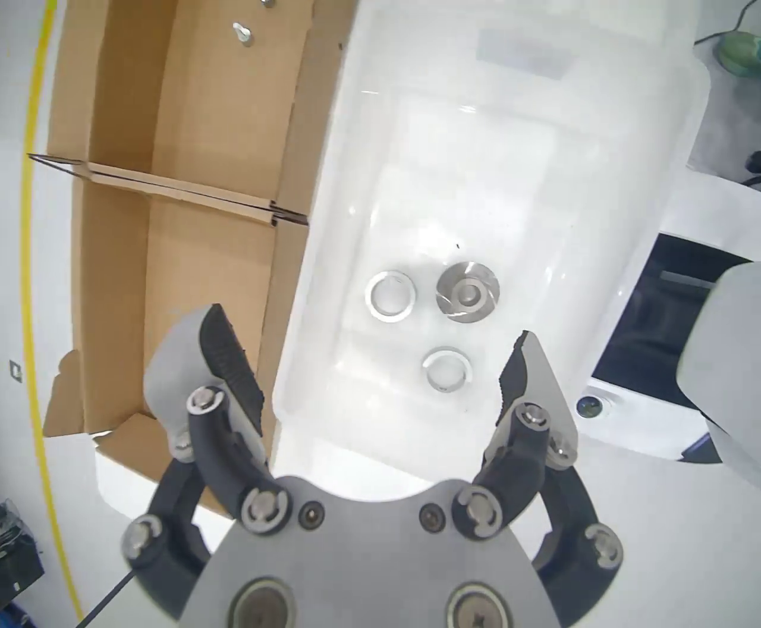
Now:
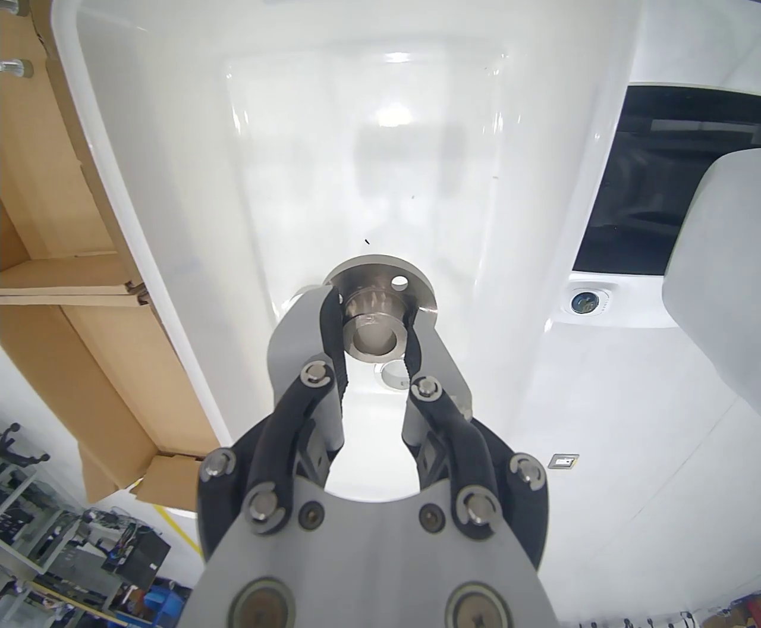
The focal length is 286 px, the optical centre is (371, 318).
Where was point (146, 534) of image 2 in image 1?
[26, 546]
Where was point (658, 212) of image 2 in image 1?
[659, 341]
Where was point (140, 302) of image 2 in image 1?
[272, 221]
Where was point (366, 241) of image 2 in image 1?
[457, 246]
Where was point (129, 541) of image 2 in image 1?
[5, 545]
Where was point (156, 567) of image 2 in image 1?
[18, 589]
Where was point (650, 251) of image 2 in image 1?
[650, 374]
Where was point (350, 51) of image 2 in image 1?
[494, 117]
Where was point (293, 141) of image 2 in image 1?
[432, 159]
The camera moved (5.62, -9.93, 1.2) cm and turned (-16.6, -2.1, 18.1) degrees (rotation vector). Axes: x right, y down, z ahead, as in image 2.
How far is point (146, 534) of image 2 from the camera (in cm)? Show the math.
In image 1: (26, 546)
Lens distortion: too large to triangulate
Depth ≈ 252.6 cm
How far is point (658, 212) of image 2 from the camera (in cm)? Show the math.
In image 1: (659, 341)
Lens distortion: too large to triangulate
Depth ≈ 48.4 cm
